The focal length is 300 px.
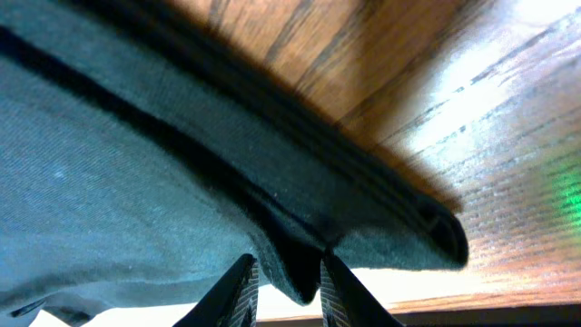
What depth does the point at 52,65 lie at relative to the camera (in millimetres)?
58

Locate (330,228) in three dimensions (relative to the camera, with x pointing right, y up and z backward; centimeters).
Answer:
(1.2, -1.9, -8.3)

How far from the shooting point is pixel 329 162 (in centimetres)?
6.4

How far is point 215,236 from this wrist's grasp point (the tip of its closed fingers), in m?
0.027

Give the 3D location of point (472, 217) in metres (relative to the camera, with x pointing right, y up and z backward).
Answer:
(0.050, -0.015, -0.080)

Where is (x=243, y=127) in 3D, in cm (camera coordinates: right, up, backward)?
(-0.9, 0.7, -6.0)

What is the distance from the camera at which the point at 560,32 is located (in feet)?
0.132

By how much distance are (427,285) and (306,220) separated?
0.080 m

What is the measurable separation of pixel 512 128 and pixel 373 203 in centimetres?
3.1

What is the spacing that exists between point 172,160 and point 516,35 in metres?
0.069

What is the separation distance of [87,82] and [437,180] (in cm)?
8.1

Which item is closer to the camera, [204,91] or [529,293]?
[204,91]

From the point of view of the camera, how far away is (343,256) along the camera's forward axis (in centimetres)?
9.4

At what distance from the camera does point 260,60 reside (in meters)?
0.053

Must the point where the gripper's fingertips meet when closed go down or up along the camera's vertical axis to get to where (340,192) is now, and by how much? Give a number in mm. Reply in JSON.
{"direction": "up", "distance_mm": 28}

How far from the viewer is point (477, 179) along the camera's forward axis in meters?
0.067

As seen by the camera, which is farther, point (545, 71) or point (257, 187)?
point (257, 187)

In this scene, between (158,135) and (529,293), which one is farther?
(529,293)

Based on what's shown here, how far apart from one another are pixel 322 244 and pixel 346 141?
4.0 centimetres

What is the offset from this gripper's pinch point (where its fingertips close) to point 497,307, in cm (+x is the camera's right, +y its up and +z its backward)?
(9.6, -3.2, -3.9)

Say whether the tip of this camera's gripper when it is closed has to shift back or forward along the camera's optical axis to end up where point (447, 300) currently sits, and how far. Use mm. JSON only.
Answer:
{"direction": "forward", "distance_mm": 43}

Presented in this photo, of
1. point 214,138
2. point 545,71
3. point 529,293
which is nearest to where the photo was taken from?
point 545,71

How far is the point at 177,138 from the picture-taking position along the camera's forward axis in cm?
6.8

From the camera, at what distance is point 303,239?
8.9 centimetres

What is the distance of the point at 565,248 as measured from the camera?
0.083 m

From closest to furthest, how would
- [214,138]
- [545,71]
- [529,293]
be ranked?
[545,71] < [214,138] < [529,293]

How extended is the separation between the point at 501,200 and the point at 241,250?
0.261 feet
